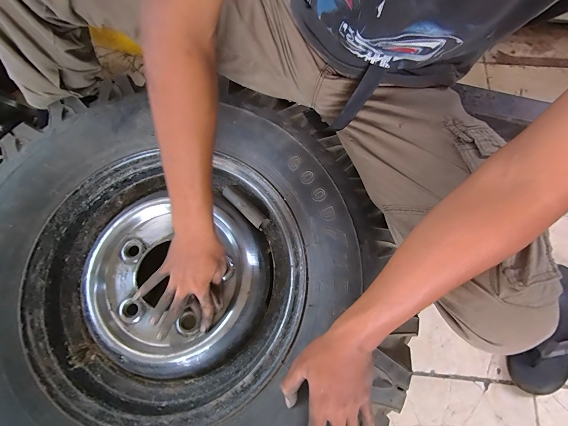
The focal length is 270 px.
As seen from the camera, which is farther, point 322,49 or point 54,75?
point 54,75

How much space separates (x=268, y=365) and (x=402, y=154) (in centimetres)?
35.2

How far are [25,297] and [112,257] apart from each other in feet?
0.421

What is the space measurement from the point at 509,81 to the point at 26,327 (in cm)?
116.5

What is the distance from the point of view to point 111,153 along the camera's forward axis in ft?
1.548

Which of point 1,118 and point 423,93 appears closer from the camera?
point 423,93

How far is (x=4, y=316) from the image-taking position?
39.2 centimetres

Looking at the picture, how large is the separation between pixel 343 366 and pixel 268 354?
12.4 centimetres

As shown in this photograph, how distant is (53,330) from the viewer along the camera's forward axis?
430 millimetres

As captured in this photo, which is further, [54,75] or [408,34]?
[54,75]

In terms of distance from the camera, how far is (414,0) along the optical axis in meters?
0.207

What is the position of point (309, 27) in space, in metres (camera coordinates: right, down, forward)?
(0.033, -0.248, 0.359)

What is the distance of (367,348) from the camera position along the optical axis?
32.7 centimetres

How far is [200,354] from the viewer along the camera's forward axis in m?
0.402

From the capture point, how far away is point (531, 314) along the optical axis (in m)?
0.274

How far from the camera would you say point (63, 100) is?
493 millimetres

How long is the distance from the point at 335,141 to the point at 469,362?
52.0 cm

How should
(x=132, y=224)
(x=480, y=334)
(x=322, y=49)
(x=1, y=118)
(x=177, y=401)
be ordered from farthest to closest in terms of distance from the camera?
(x=1, y=118), (x=132, y=224), (x=177, y=401), (x=322, y=49), (x=480, y=334)

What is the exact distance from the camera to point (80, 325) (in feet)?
1.455

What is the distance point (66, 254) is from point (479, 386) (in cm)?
81.4

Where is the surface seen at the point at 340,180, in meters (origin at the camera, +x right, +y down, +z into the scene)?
(0.093, -0.053, 0.440)

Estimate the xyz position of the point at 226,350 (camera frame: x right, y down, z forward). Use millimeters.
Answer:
(-90, 213, 416)

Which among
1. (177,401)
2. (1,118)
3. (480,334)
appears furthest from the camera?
(1,118)
